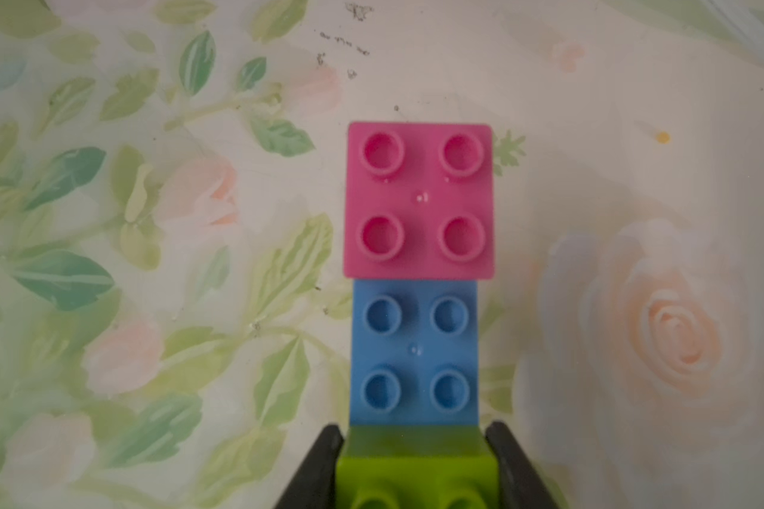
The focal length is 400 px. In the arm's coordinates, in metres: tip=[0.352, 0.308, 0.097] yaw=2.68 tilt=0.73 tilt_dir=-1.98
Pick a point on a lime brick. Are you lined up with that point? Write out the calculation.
Lime brick: pixel (418, 477)
Spot straight below the gripper: (415, 437)
Error right in the image ≈ 0.000 m
Error up in the image ≈ -0.003 m
Image right, in the arm's axes = (cos(yaw), sin(yaw)) = (cos(2.68), sin(2.68)) = (-0.895, 0.445)
Image up, in the arm's axes = (-sin(yaw), cos(yaw)) = (-0.445, -0.895)
Move = error right · image right + error up · image up = 0.000 · (-0.895, 0.445) + (-0.003) · (-0.445, -0.895) = (0.001, 0.003) m
New position = tip + move = (0.352, 0.308) + (0.001, 0.003) = (0.353, 0.311) m
Length of the move = √(0.001² + 0.003²) = 0.003 m
Lined up (within 0.02 m)? 0.003 < 0.02, so yes
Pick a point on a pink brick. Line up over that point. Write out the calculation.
Pink brick: pixel (418, 198)
Spot straight below the gripper: (415, 437)
Error right in the image ≈ 0.000 m
Error up in the image ≈ 0.051 m
Image right, in the arm's axes = (cos(yaw), sin(yaw)) = (cos(2.68), sin(2.68)) = (-0.895, 0.445)
Image up, in the arm's axes = (-sin(yaw), cos(yaw)) = (-0.445, -0.895)
Move = error right · image right + error up · image up = 0.000 · (-0.895, 0.445) + 0.051 · (-0.445, -0.895) = (-0.023, -0.046) m
New position = tip + move = (0.352, 0.308) + (-0.023, -0.046) = (0.329, 0.262) m
Length of the move = √((-0.023)² + (-0.046)²) = 0.051 m
Lined up to begin with (within 0.02 m)? 0.051 ≥ 0.02, so no
